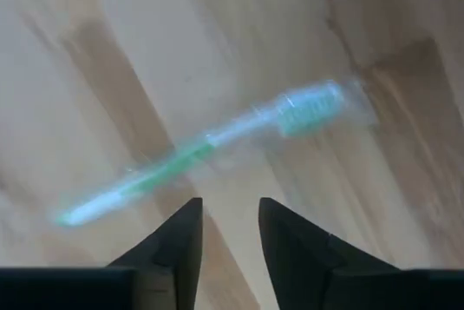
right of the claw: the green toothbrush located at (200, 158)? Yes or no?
No.
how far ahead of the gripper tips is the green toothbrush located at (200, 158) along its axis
52 millimetres.
